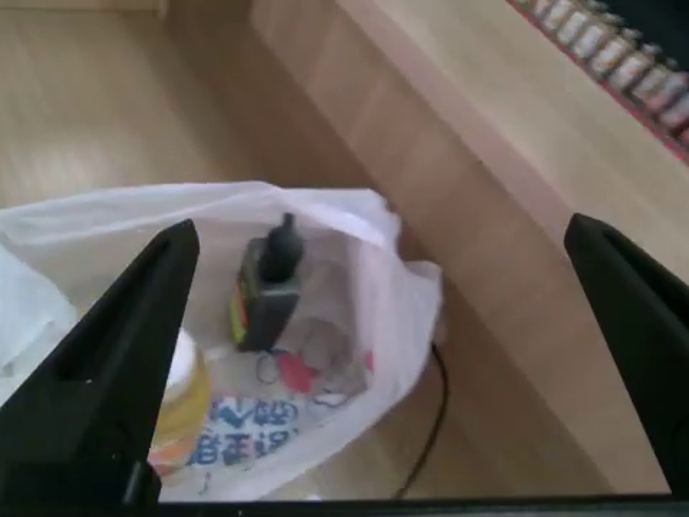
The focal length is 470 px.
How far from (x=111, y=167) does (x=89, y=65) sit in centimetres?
16.6

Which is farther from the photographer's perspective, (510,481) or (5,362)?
(510,481)

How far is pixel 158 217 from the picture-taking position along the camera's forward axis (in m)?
0.34

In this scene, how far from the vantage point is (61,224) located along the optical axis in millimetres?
332

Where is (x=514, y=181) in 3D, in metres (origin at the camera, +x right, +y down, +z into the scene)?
(0.103, -0.047, 0.283)

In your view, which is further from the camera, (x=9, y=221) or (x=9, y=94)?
(x=9, y=94)

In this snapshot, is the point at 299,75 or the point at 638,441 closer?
the point at 638,441

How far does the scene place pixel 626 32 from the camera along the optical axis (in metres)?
1.65

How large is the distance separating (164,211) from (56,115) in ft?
0.90

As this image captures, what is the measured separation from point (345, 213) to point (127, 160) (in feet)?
0.94

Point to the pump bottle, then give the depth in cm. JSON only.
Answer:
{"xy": [267, 287], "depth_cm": 36.5}

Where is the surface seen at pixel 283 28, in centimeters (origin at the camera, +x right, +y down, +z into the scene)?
(-8.9, -33.7, 68.1)

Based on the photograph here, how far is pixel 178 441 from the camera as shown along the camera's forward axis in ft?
0.87

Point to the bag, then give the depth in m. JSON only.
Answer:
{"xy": [15, 280], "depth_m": 0.304}

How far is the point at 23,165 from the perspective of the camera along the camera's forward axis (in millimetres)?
461

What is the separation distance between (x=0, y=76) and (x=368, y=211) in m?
0.46

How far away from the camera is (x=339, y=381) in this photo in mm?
422

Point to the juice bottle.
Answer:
[180, 417]

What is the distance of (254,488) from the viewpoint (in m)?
0.29

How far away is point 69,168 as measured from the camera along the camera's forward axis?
47.6 centimetres
